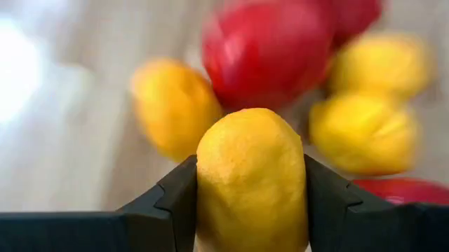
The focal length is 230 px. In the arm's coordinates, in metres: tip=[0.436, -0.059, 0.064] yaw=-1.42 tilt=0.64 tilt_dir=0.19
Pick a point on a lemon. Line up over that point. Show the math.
Lemon: at (250, 183)
Going straight down, the gripper lands at: (247, 167)
Error right in the picture: about 0.000 m
Error up in the picture: about -0.009 m
Picture right, in the arm's axes = (cos(yaw), sin(yaw)) = (cos(-1.42), sin(-1.42)) = (0.150, -0.989)
Picture up, in the arm's axes = (-sin(yaw), cos(yaw)) = (0.989, 0.150)
Move = error right * picture right + error up * picture up = 0.000 * (0.150, -0.989) + (-0.009) * (0.989, 0.150) = (-0.009, -0.001) m
Goal = tip + move = (0.436, -0.059) + (-0.009, -0.001) = (0.427, -0.060) m
Length of the move = sqrt((-0.009)^2 + (-0.001)^2) = 0.009 m
Lined up before moving (within 0.02 m)? 0.009 < 0.02, so yes
